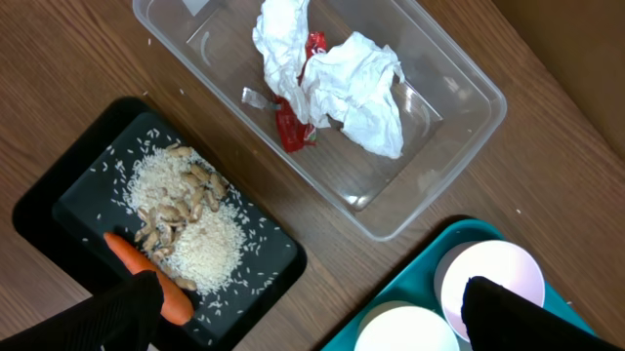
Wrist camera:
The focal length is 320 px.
(1) In this picture, how far from the camera is point <104, 192> in cm? Roughly is fine. Tell me briefly.
Solution: Its depth is about 36 centimeters.
(2) Is distance camera to point <105, 42> smaller than 69 centimeters? Return a boolean.
Solution: True
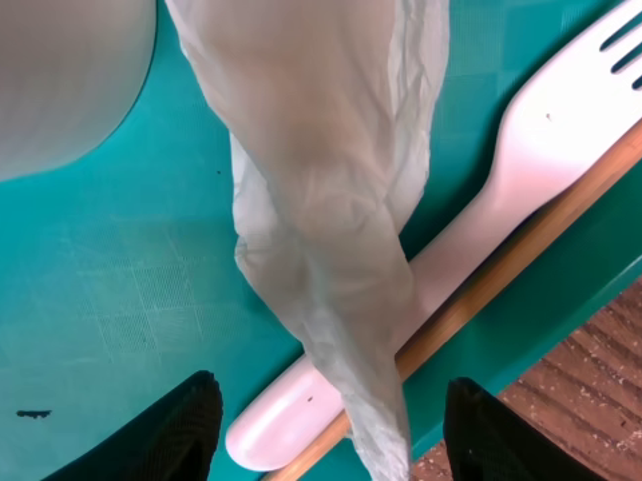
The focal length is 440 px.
(3) In this picture, how far from the camera is point <507, 52> in cm? Roughly is fine. Tell me briefly.
Solution: Its depth is about 9 centimeters.
(4) Is distance camera to point <532, 194> smaller than 5 centimeters? Return a boolean.
Solution: False
